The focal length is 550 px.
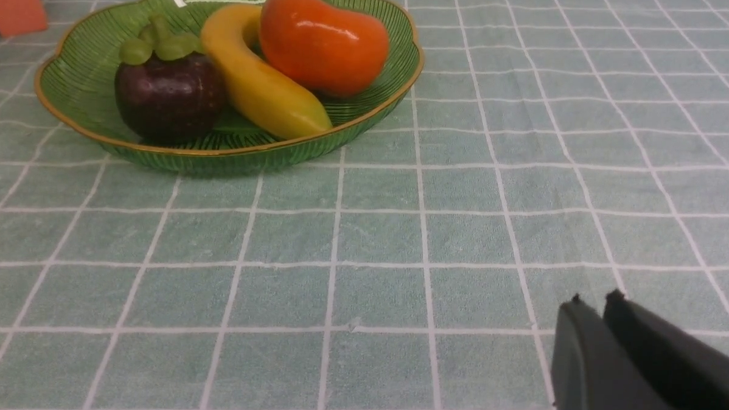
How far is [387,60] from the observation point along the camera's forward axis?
414 mm

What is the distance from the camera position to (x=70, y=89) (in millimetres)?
359

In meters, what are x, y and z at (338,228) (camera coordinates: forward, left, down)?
(0.302, 0.014, 0.013)

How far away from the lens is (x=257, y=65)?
1.169 feet

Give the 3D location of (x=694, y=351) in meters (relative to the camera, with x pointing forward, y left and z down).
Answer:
(0.087, -0.053, 0.024)

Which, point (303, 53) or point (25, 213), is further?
point (303, 53)

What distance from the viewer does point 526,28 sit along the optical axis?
49.0cm

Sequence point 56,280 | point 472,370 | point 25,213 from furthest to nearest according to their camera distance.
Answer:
point 25,213, point 56,280, point 472,370

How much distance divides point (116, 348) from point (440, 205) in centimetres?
17.9

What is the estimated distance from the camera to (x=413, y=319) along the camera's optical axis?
0.257 meters

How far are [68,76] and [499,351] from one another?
0.315m

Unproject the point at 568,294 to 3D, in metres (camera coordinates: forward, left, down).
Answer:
(0.267, -0.100, 0.044)

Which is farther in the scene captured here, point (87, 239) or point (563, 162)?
point (563, 162)

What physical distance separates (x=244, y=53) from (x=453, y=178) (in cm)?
16.0

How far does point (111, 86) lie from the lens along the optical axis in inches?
15.44

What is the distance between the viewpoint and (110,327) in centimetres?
25.8

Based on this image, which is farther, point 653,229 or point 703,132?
point 703,132

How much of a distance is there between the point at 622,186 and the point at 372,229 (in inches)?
6.08

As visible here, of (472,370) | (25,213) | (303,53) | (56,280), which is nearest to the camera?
(472,370)

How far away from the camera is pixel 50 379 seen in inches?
9.41

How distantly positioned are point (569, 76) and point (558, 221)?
0.554 ft

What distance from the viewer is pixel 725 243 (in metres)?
0.292

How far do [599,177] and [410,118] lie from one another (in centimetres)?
12.8
